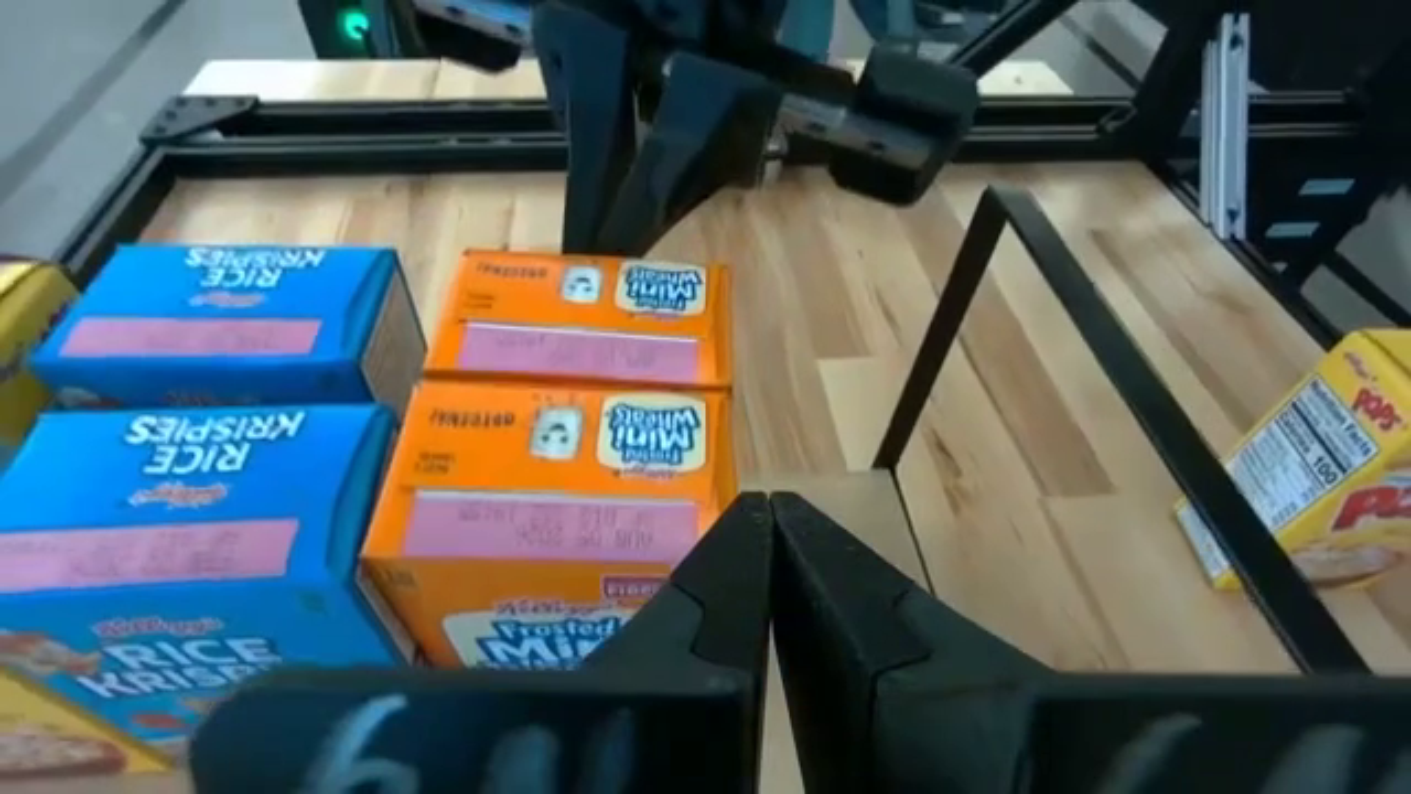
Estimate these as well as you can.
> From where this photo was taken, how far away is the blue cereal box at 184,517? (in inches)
Approximately 5.2 in.
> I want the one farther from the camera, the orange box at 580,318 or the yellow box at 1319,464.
The yellow box.
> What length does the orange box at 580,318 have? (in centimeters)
Approximately 6.9 cm.
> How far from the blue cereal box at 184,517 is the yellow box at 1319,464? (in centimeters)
Approximately 35.7 cm.
